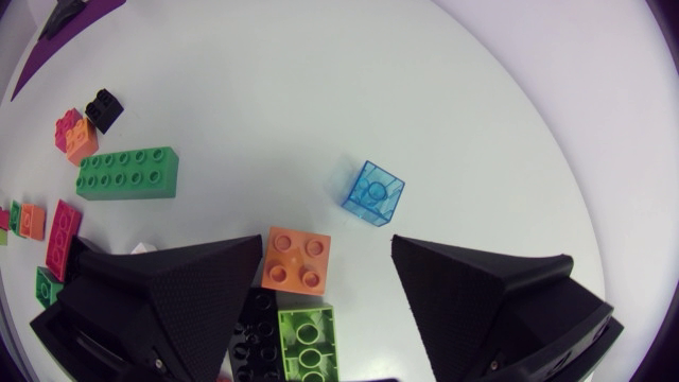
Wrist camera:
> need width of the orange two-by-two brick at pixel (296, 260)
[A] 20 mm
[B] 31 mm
[B] 31 mm
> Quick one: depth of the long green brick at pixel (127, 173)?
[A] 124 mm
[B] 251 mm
[A] 124 mm
